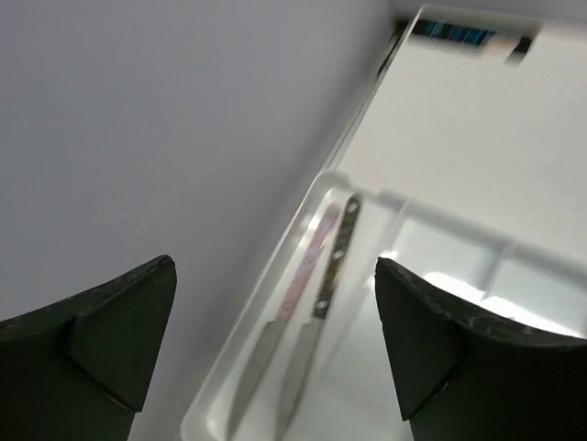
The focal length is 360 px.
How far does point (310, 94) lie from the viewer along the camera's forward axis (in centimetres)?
33.1

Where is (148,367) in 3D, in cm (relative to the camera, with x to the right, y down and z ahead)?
(-4.7, 4.9, 12.1)

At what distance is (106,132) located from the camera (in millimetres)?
187

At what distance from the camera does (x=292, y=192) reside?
1.206ft

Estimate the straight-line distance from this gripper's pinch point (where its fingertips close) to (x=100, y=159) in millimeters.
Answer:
114

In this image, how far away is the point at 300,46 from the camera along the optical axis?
289 millimetres

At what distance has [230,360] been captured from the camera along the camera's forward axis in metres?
0.322

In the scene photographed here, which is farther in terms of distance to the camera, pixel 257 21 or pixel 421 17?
pixel 421 17

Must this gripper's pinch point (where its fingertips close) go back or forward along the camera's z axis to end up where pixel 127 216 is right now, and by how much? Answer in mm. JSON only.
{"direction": "forward", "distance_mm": 70}

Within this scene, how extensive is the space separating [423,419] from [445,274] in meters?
0.220

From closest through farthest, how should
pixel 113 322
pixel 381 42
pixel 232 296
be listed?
pixel 113 322
pixel 232 296
pixel 381 42

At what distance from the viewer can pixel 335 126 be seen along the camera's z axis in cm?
37.9

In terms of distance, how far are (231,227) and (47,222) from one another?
0.152m

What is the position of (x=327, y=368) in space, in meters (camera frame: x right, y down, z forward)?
(0.035, 0.122, 0.302)

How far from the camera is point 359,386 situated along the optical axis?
291mm

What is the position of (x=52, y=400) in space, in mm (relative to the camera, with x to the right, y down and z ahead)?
(-48, 36, 73)

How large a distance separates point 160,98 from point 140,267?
4.70 inches

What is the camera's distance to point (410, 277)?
11.5 cm

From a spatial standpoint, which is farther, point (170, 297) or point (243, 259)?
point (243, 259)

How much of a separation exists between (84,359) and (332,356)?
0.817 feet

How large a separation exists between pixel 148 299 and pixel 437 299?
0.091m

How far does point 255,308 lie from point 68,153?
198 millimetres

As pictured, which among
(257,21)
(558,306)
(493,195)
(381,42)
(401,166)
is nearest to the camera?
(257,21)

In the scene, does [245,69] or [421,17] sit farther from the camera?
[421,17]

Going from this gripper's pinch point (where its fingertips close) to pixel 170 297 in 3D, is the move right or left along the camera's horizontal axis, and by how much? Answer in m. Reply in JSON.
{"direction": "left", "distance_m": 0.041}

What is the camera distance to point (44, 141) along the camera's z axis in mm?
164

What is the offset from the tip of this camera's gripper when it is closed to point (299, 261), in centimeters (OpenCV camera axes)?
(1.7, 1.8, 18.8)
